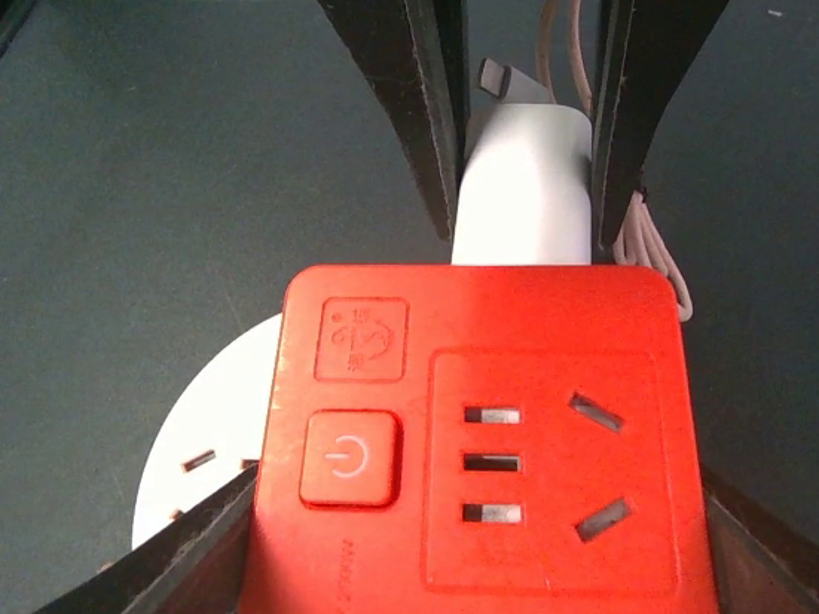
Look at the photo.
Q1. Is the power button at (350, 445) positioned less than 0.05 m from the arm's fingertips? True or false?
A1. True

